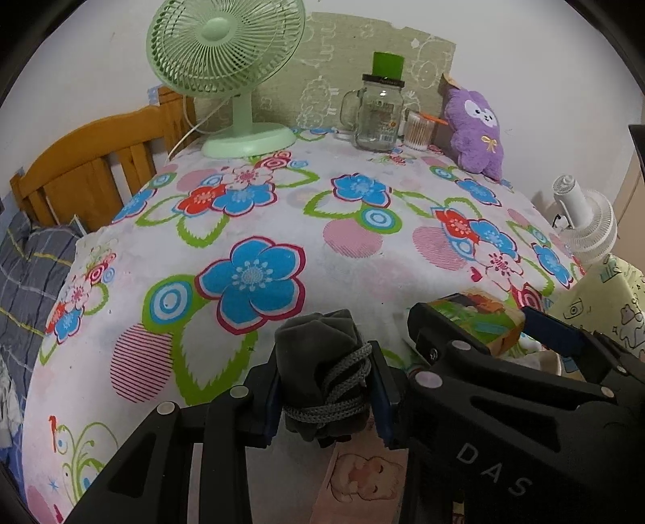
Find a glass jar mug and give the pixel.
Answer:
(379, 113)

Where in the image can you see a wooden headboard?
(85, 169)

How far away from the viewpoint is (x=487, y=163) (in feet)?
1.219

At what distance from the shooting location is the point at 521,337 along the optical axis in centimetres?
15.6

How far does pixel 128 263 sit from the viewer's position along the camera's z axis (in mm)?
177

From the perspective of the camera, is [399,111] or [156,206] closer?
[156,206]

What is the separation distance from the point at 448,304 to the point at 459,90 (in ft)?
1.694

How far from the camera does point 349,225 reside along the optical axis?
0.747 ft

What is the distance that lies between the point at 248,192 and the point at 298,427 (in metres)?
0.248

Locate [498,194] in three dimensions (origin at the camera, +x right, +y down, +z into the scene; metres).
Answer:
(0.308, -0.156, 0.344)

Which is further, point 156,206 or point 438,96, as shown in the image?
point 438,96

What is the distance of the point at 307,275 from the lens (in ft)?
0.604

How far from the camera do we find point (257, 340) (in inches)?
5.73

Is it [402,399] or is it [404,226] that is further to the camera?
[404,226]

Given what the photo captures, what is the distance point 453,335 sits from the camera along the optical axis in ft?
0.281

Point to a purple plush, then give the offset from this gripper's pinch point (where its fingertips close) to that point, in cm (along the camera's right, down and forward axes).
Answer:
[478, 133], offset (29.8, -32.3, 22.1)

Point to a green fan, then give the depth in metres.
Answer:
(226, 81), 0.223 metres

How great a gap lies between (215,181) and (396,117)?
304mm

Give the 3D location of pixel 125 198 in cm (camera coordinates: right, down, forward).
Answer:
(-57.3, -23.9, 50.9)

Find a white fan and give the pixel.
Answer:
(585,226)

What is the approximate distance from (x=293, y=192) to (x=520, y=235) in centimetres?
30.7

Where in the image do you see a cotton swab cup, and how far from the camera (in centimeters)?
(417,129), 40.1 centimeters

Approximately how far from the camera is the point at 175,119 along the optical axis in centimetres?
36.8
